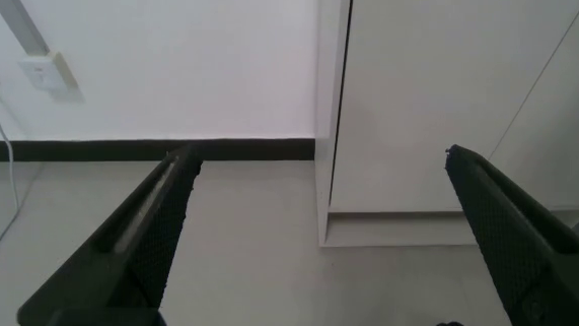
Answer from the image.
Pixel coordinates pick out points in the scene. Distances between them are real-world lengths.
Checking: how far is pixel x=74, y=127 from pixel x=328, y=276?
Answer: About 0.610 meters.
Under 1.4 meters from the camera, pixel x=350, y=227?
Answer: Yep.
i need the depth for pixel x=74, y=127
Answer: About 0.712 meters.
